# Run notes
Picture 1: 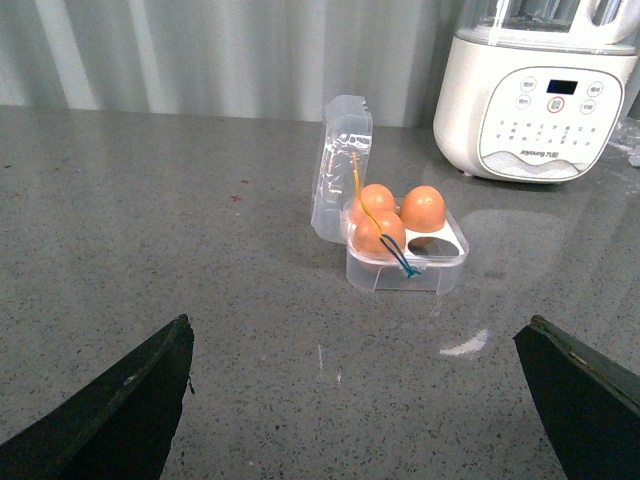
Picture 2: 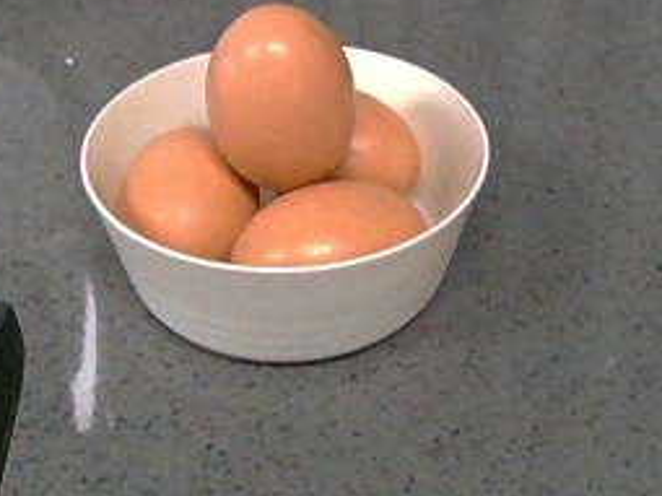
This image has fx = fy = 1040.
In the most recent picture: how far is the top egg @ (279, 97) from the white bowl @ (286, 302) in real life 5.4cm
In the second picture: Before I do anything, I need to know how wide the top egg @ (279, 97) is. 4.1cm
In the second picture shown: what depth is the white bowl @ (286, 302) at 26.2cm
